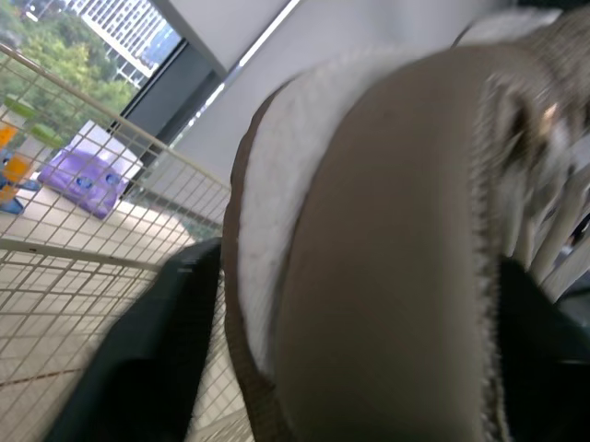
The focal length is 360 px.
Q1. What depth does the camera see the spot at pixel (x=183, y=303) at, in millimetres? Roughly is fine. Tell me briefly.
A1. I'd say 69 mm.

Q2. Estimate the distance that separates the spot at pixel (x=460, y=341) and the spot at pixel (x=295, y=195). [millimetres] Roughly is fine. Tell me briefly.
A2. Around 39 mm.

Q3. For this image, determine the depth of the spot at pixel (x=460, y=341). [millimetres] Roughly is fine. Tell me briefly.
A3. 60 mm or so.

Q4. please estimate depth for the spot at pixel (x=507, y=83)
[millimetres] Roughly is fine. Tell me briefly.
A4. Looks like 66 mm.

